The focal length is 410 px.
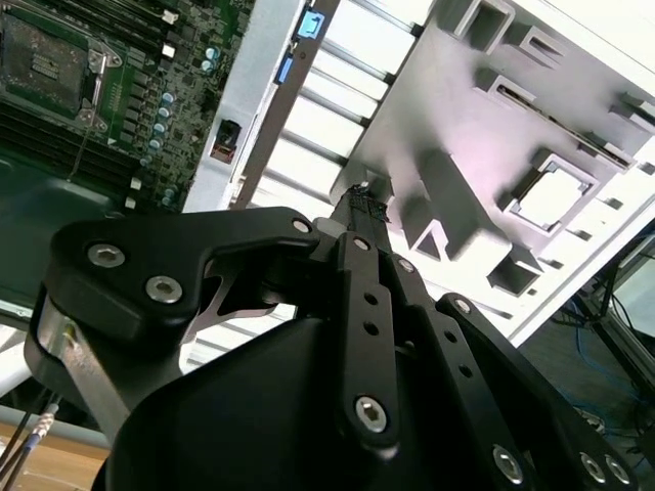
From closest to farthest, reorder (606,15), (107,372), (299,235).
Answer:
(107,372) < (299,235) < (606,15)

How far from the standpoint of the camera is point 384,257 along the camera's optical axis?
5.03 inches

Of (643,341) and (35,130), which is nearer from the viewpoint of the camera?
(35,130)

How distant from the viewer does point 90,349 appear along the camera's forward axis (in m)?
0.070

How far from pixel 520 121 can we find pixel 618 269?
4.046 ft

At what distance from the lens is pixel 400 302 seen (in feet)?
0.357

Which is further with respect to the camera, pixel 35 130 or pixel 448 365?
pixel 35 130

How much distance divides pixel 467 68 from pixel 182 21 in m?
0.216

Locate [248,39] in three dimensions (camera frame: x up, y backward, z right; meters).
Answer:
(0.080, -0.159, -0.031)

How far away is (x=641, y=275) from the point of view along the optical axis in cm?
128.3

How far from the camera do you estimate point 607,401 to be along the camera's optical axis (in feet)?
6.010

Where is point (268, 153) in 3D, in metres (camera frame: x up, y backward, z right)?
(0.076, -0.346, -0.049)

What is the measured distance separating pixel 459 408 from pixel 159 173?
336 millimetres

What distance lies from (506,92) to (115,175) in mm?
328

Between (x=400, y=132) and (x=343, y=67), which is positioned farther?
(x=400, y=132)

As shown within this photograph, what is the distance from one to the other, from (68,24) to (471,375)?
1.149 feet

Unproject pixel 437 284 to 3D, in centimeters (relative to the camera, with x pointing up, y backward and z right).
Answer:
(-4.5, -43.9, 12.1)

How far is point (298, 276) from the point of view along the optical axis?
0.363 ft

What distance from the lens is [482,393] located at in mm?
79

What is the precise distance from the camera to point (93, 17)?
286 mm

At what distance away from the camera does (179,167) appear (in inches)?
13.66

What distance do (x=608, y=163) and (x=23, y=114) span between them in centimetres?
47.6

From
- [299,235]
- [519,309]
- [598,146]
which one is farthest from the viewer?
[519,309]
